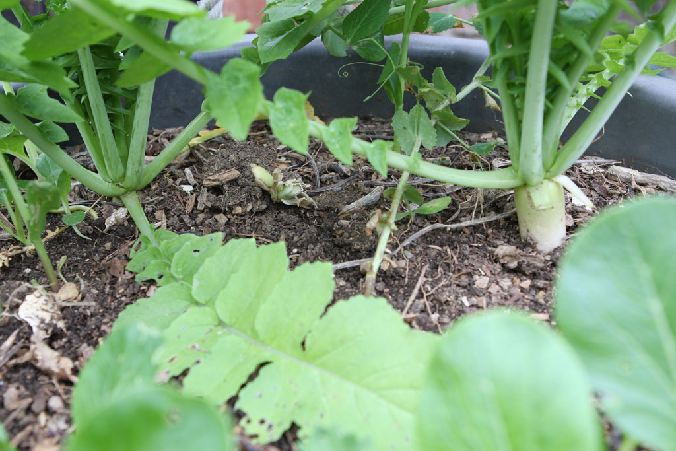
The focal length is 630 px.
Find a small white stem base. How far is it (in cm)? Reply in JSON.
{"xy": [541, 214], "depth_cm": 41.5}
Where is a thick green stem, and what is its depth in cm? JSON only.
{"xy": [430, 168], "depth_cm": 40.2}
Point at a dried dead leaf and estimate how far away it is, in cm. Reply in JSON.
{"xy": [41, 313], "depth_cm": 38.0}
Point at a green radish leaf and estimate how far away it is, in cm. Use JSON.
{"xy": [65, 34], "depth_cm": 31.2}
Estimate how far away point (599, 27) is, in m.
0.354
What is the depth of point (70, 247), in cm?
46.3
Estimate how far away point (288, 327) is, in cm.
32.6
